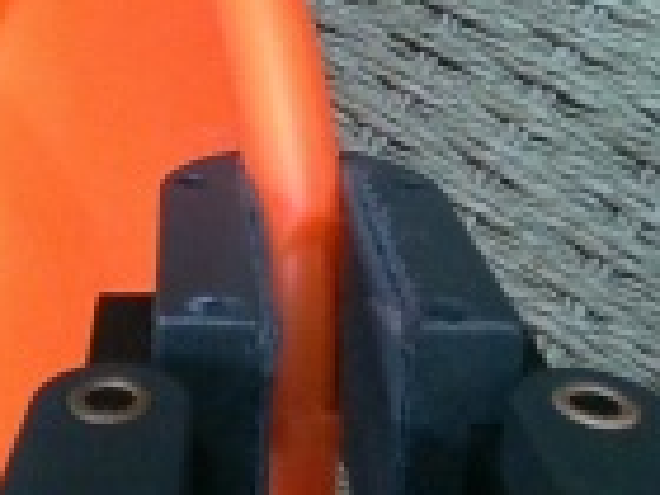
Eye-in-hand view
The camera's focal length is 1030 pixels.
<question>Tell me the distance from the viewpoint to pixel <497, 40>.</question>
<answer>Somewhere near 224mm.</answer>
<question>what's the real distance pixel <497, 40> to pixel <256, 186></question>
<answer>141mm or so.</answer>
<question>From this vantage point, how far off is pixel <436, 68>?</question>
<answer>Looks like 224mm.</answer>
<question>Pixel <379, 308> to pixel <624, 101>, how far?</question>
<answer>Just about 156mm.</answer>
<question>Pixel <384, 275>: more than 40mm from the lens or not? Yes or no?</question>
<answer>Yes.</answer>
